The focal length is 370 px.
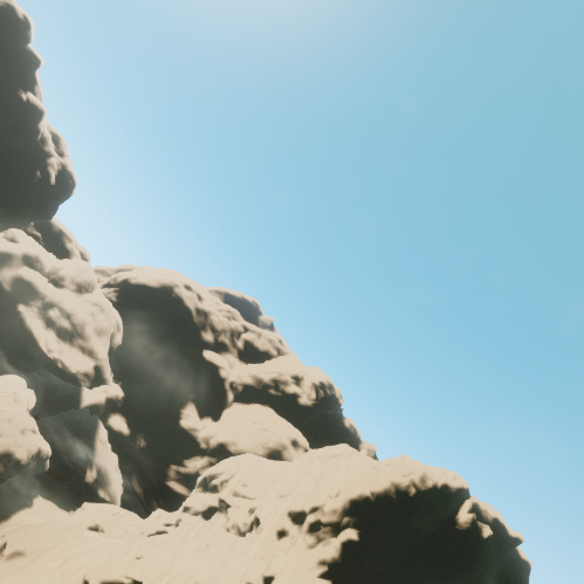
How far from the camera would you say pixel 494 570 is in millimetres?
45106

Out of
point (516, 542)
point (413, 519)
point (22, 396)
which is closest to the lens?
point (413, 519)

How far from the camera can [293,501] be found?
159ft

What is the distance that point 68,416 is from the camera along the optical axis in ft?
257

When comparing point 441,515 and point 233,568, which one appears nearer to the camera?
point 233,568

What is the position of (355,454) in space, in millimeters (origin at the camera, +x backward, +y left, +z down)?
(-65630, -11194, 27600)

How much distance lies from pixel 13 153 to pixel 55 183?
300 inches

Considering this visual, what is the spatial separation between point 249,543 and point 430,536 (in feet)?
68.5

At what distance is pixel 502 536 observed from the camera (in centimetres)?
4705

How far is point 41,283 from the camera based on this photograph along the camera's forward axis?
3201 inches

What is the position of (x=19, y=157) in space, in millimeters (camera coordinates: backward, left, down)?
(-54486, 38400, -19340)

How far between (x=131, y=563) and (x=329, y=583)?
1991 cm

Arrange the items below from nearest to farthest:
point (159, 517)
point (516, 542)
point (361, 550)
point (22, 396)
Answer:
point (361, 550) → point (516, 542) → point (22, 396) → point (159, 517)

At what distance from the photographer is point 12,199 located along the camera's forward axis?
2128 inches

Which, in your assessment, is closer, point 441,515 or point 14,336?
point 441,515

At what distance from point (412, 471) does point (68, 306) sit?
7182cm

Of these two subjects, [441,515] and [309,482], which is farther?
[309,482]

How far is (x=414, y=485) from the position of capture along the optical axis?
145 feet

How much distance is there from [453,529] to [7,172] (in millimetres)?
71260

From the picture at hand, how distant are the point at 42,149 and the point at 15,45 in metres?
13.7

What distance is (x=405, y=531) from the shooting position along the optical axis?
4295 cm

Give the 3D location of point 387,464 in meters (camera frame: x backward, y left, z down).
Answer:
(-47.65, -12.25, 21.29)

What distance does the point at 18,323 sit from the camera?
74.9 metres
